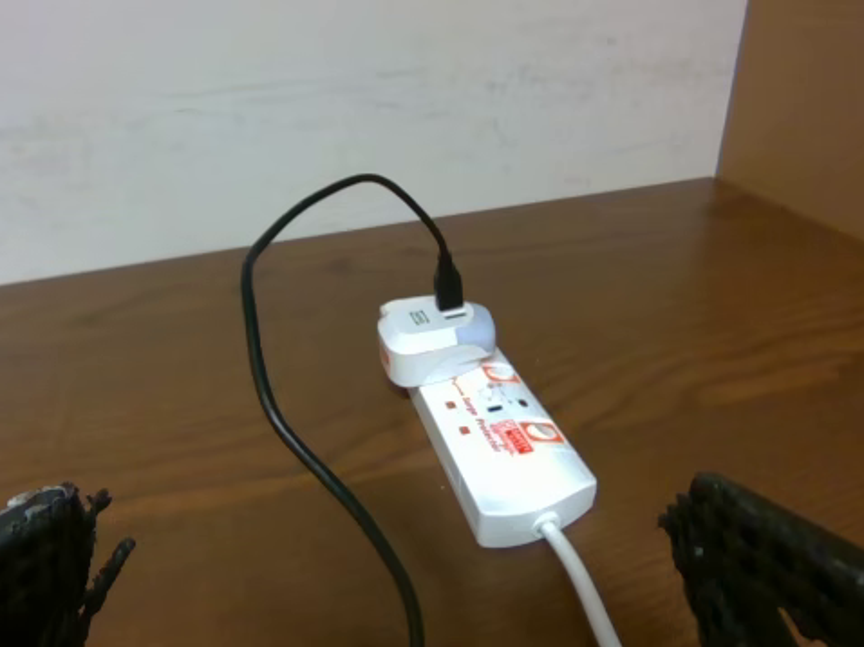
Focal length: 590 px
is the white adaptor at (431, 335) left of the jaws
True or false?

False

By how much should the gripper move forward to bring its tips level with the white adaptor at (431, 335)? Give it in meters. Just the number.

0.243

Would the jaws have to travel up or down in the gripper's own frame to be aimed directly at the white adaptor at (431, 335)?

down

